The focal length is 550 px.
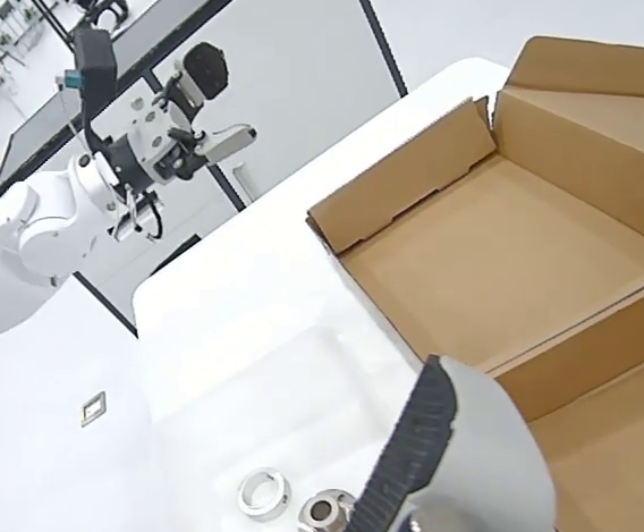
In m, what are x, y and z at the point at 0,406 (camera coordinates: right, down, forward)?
(-1.649, 0.688, 2.445)

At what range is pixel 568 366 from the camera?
1.405 ft

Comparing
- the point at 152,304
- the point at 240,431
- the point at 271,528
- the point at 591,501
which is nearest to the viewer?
the point at 591,501

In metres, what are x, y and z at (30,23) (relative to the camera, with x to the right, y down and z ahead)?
(-2.697, -2.332, 4.979)

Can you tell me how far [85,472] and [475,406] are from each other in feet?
6.606

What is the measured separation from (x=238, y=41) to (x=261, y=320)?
1.831 ft

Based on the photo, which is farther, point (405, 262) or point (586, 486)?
point (405, 262)

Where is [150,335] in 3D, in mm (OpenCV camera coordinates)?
(-262, 98, 799)

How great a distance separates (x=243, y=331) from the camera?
68.9 cm

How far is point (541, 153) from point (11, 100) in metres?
5.461

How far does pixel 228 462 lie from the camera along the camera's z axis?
52.8cm

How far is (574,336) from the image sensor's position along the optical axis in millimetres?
415

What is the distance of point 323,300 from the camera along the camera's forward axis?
0.656 meters

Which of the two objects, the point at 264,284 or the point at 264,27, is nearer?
the point at 264,284

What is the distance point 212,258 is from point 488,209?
39.6 cm

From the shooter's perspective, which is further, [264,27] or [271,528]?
[264,27]

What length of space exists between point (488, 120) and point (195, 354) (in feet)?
1.418

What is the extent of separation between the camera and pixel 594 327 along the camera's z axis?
0.417 meters

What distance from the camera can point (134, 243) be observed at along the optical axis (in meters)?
1.143

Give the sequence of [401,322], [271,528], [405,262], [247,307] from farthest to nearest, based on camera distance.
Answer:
[247,307]
[405,262]
[401,322]
[271,528]

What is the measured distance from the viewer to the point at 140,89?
3.208 ft

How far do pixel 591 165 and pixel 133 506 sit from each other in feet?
4.986

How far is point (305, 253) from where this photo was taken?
73.7 cm
